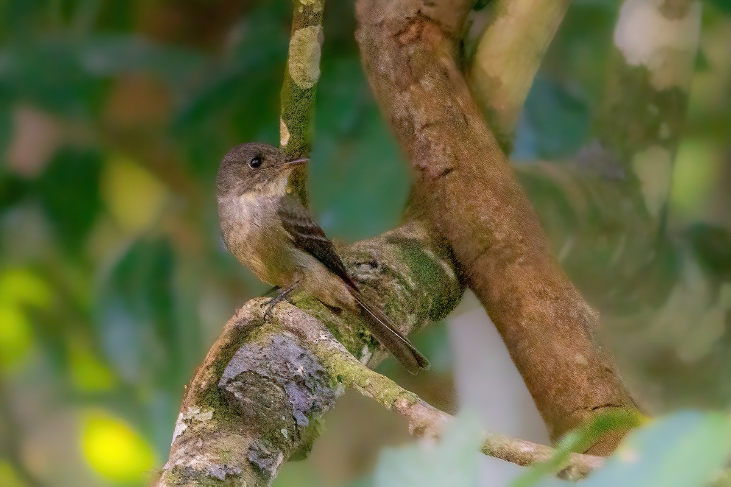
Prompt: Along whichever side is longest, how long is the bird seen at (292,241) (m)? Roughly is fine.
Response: 0.14 m

